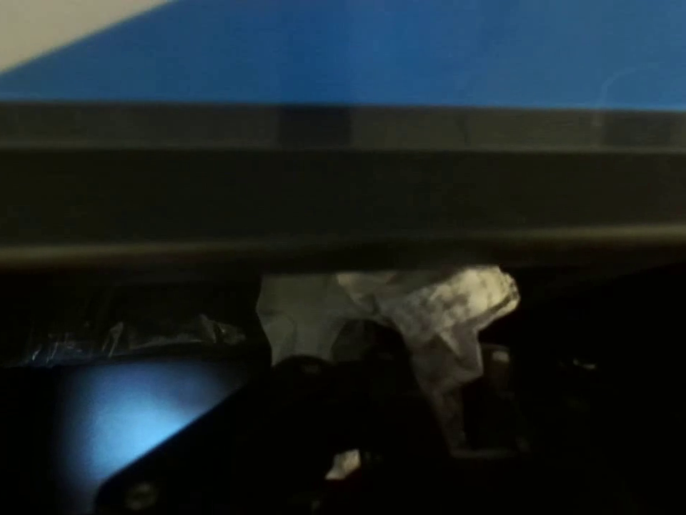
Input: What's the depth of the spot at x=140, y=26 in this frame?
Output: 8 cm.
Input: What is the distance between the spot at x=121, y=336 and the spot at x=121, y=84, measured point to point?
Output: 41 cm.
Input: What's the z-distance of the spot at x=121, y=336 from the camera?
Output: 44 cm.
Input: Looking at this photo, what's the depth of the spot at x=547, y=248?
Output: 9 cm.
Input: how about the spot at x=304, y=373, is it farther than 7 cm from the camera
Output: Yes.
